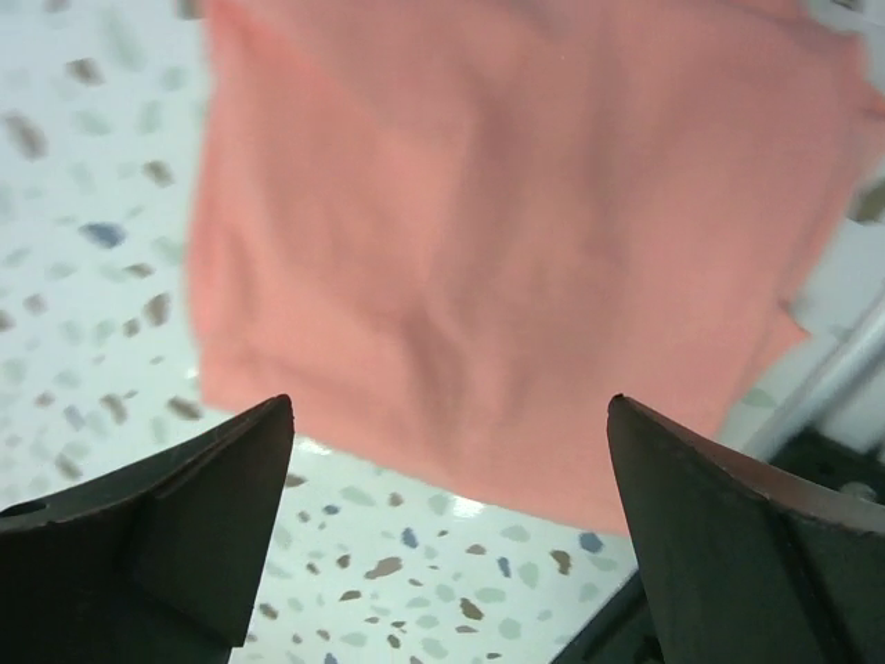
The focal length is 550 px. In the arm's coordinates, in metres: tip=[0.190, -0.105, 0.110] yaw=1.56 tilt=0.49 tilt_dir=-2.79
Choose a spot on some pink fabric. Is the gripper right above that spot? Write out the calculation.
Pink fabric: pixel (484, 217)
Spot straight below the gripper: (489, 300)
Gap right in the image ≈ -0.004 m
Gap up in the image ≈ 0.032 m
Image right, in the arm's axes = (cos(yaw), sin(yaw)) = (cos(1.56), sin(1.56)) = (0.011, 1.000)
Image up, in the arm's axes = (-sin(yaw), cos(yaw)) = (-1.000, 0.011)
Move = gap right × image right + gap up × image up = -0.004 × (0.011, 1.000) + 0.032 × (-1.000, 0.011) = (-0.032, -0.004) m
Target = tip + move = (0.190, -0.105) + (-0.032, -0.004) = (0.158, -0.109) m
Distance to move = √((-0.032)² + (-0.004)²) = 0.032 m
Lined up (within 0.02 m)? 0.032 ≥ 0.02, so no
